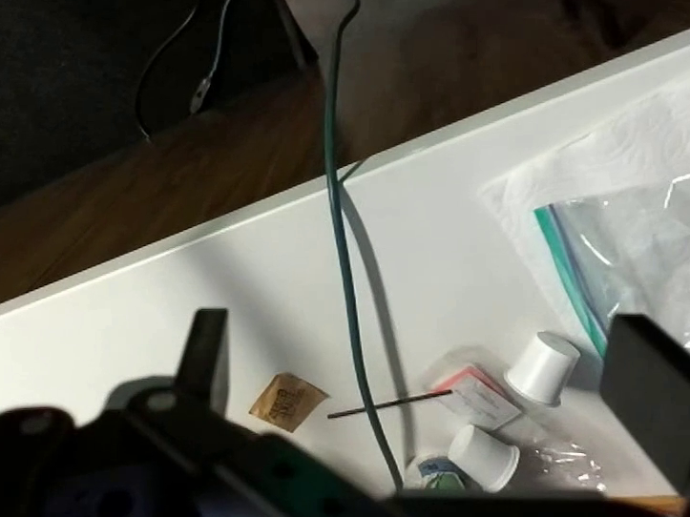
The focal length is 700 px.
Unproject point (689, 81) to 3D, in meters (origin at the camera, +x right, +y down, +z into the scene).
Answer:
(0.230, -0.119, 0.495)

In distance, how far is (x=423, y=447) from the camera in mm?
665

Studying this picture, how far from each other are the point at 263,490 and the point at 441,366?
54.4cm

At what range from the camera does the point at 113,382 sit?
66.5 cm

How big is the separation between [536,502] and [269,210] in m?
0.481

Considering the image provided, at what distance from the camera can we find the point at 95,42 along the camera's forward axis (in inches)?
54.38

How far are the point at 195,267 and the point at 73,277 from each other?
0.433ft

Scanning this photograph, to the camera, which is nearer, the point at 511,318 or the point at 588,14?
the point at 511,318

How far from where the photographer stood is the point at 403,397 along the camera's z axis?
638 mm

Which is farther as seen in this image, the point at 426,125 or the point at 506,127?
the point at 426,125

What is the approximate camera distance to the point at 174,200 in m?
0.767

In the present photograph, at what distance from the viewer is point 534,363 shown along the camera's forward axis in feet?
1.873

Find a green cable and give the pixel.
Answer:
(342, 241)

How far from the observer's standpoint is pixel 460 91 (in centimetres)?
63.9

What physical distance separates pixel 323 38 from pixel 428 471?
0.951m

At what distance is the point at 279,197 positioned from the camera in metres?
0.577

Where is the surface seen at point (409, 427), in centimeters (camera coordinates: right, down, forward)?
(5.9, 15.7, 65.5)
